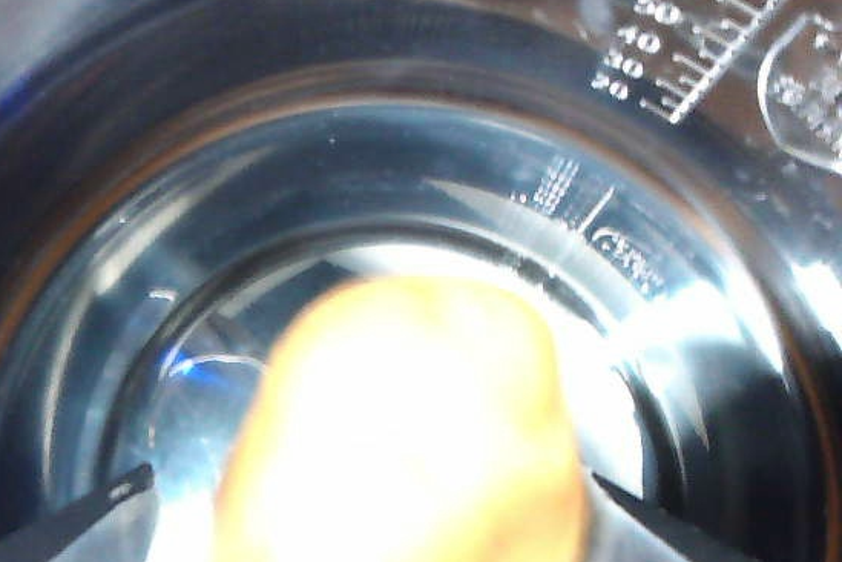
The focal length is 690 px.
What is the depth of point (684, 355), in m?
0.15
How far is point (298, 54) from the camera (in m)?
0.12
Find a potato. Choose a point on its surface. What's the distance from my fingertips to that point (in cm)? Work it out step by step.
Where the fingertips would meet: pixel (362, 481), depth ~ 13.4 cm
Potato: pixel (397, 505), depth ~ 9.4 cm
Forward = object depth - fingertip depth = 9.4 - 13.4 = -4.0 cm
Right of the fingertips ~ 0.5 cm
Down from the fingertips ~ -0.4 cm
Total distance = sqrt(forward**2 + right**2 + down**2) = sqrt((-4.0)**2 + 0.5**2 + (-0.4)**2) = 4.1 cm
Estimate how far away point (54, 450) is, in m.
0.16
